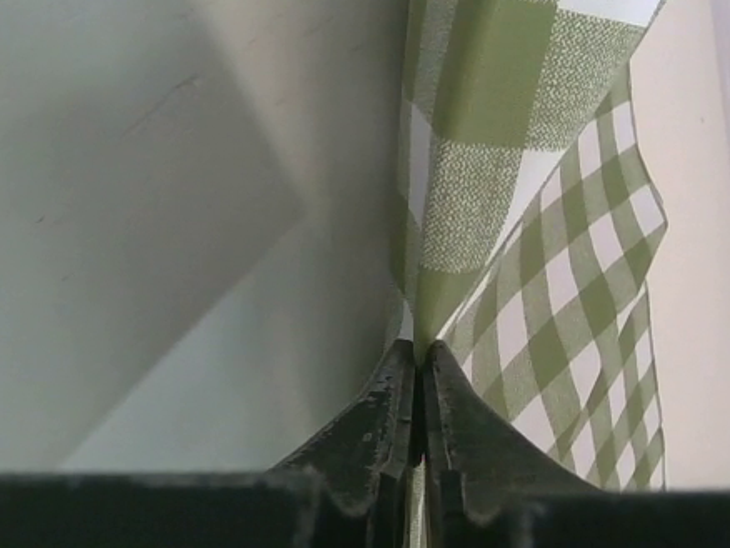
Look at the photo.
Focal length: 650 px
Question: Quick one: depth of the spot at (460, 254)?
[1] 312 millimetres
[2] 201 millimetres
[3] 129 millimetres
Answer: 3

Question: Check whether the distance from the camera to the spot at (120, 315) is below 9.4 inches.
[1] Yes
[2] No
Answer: 1

